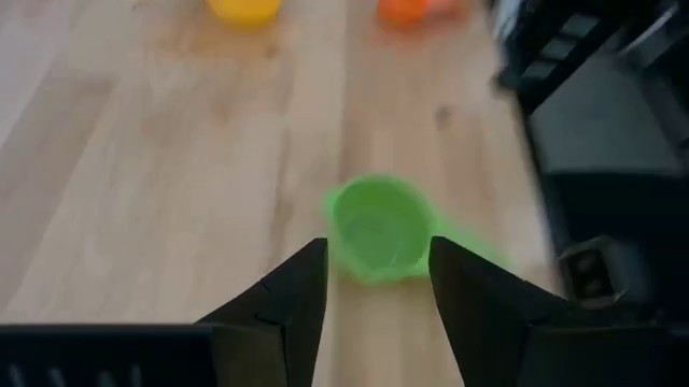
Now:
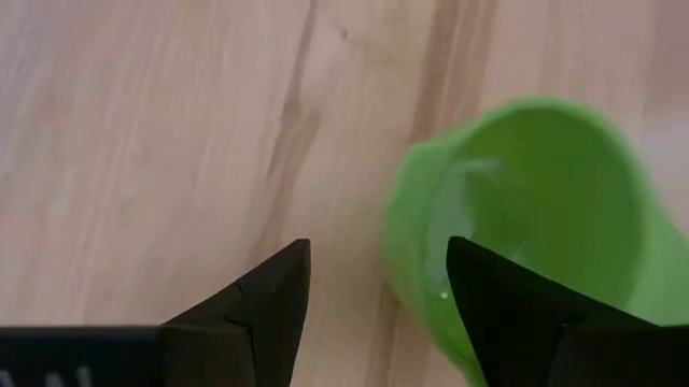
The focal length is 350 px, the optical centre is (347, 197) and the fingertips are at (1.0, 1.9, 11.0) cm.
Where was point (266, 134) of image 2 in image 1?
[266, 218]
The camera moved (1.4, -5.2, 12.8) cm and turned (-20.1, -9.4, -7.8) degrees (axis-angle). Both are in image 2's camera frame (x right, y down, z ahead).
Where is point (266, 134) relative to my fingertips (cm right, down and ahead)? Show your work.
In image 1: (266, 218)
Lens distortion: small
With the camera's turn undone = (266, 218) rotated by (20.1, 9.4, 7.8) degrees = (329, 86)
Disparity in x = 329 - 266 = 63 px
Pixels from centre = 329 - 347 = -18 px
Depth = (focal length · move right - pixels from centre · move ahead) / disparity = (350 · 1.4 - (-18) · 12.8) / 63 = (490 - (-230.4)) / 63 = 720.4 / 63 = 11.4 cm
Right of the camera = (x - centre x) · depth / focal length = (266 - 347) · 11.4 / 350 = -2.6 cm
Down from the camera = (y - centre y) · depth / focal length = (134 - 197) · 11.4 / 350 = -2.1 cm
Offset = (right, down, depth) - fingertips = (-2.6, -2.1, 11.4) - (1.0, 1.9, 11.0) = (-3.6, -4.0, 0.4) cm
Between the fingers? no
